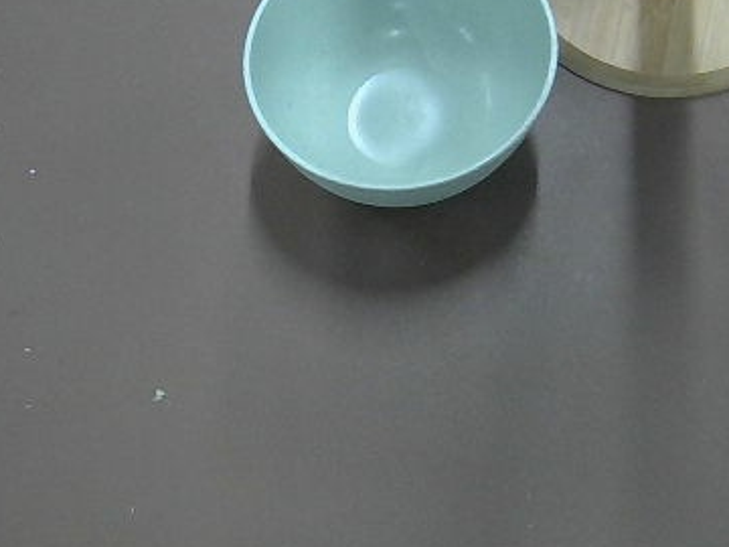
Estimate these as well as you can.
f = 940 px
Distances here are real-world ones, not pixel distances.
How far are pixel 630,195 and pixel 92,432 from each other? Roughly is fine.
268 mm
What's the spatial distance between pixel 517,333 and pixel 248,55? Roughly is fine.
169 mm
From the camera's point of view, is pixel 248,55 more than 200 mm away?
yes
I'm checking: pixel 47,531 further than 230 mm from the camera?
yes
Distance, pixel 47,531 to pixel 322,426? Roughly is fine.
130 mm
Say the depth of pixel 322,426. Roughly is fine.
408 mm
